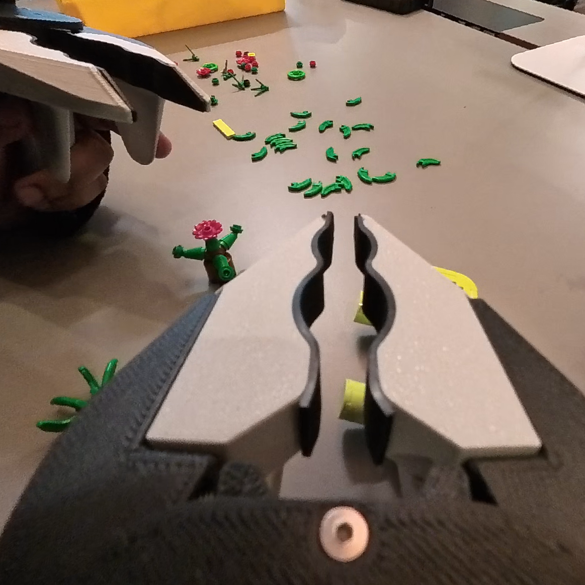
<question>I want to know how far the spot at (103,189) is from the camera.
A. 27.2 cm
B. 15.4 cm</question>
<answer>A.</answer>
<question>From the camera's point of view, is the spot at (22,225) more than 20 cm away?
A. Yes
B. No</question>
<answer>A.</answer>
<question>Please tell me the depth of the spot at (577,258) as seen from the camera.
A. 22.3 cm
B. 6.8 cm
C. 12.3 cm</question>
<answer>A.</answer>
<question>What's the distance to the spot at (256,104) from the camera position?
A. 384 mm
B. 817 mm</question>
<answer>A.</answer>
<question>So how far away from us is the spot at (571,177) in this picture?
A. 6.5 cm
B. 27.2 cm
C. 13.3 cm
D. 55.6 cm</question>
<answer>B.</answer>
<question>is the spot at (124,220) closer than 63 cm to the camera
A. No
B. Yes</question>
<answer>B.</answer>
